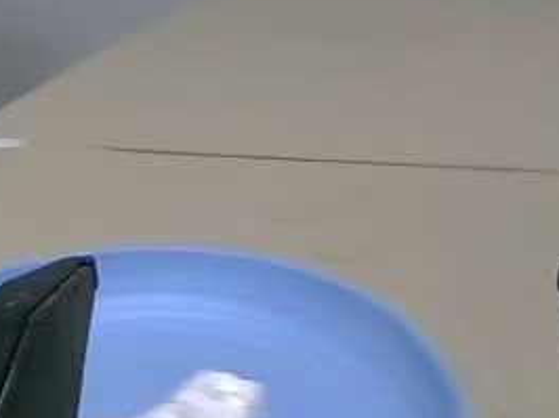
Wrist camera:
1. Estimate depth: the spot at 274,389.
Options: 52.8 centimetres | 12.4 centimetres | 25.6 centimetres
25.6 centimetres
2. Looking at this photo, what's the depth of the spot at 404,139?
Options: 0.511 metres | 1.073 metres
0.511 metres
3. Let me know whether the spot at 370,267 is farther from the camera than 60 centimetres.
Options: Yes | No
No
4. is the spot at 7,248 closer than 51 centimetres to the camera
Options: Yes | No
Yes
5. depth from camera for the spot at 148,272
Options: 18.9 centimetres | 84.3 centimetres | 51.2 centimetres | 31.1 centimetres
31.1 centimetres
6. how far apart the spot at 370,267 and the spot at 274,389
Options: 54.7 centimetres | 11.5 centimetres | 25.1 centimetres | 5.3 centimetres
11.5 centimetres
